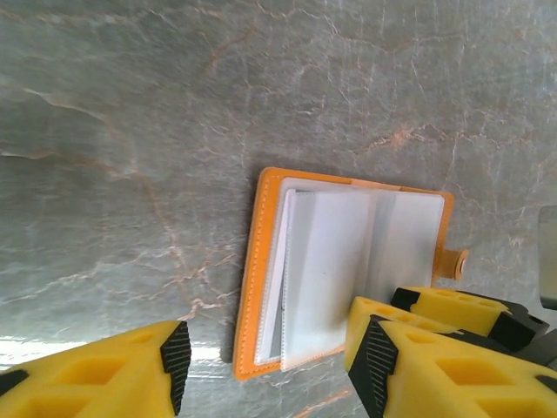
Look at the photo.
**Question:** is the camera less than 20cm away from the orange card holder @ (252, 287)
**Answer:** Yes

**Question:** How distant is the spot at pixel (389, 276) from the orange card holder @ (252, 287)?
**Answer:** Roughly 10cm

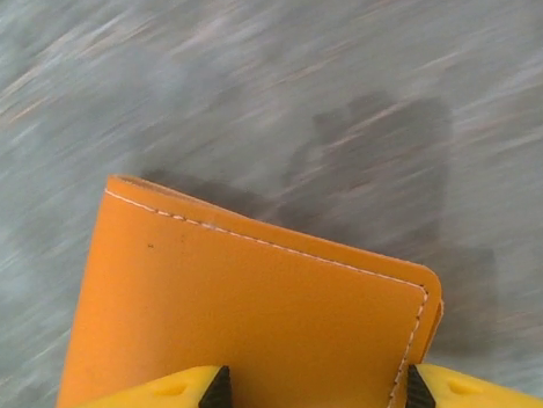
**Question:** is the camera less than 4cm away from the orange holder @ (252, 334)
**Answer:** No

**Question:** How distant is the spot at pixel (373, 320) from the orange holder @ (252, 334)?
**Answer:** Roughly 2cm

